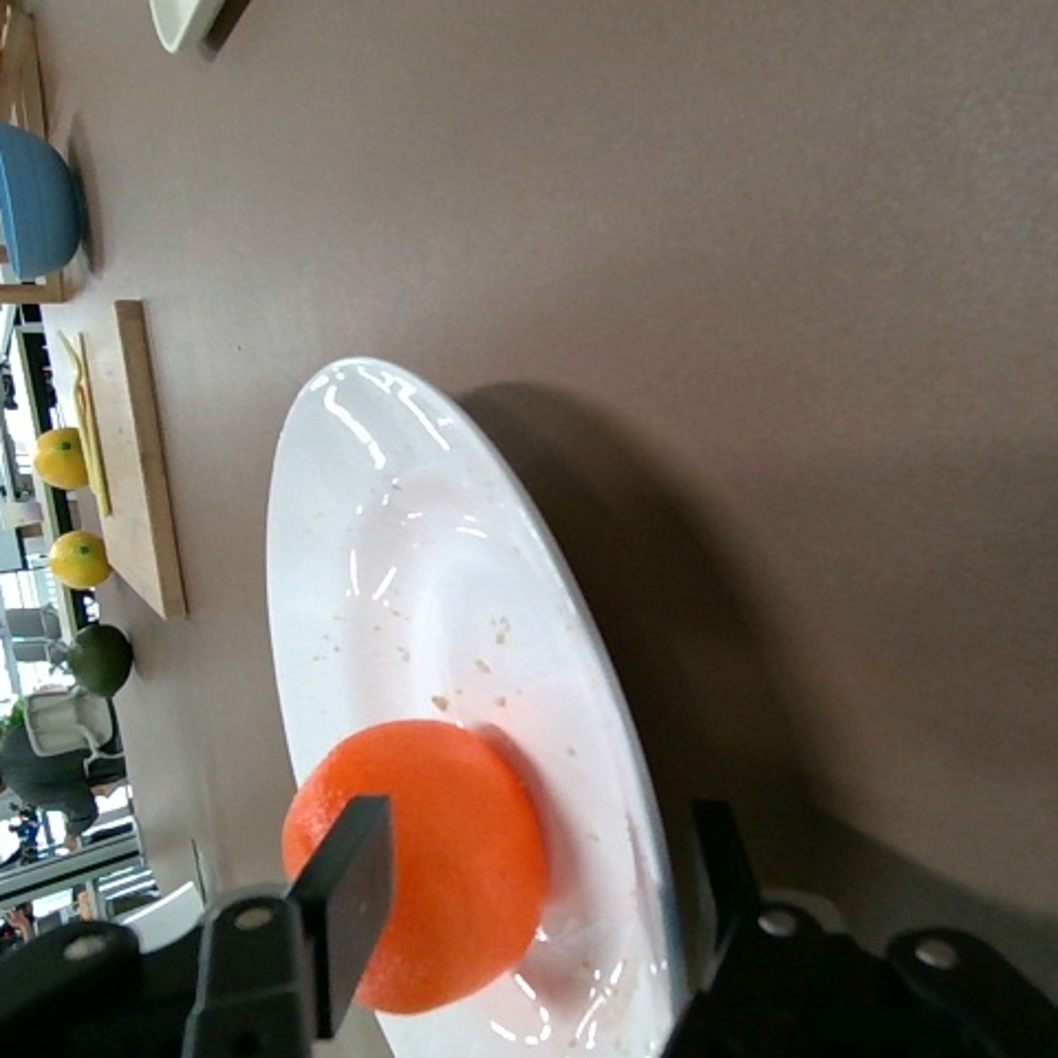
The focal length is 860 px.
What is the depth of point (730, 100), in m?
0.147
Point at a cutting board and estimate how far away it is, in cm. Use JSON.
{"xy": [139, 534], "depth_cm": 68.6}
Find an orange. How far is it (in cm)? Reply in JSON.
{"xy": [468, 849], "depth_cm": 20.6}
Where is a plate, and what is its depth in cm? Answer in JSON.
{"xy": [424, 594], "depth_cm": 26.1}
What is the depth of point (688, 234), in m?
0.160
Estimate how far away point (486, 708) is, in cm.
24.1
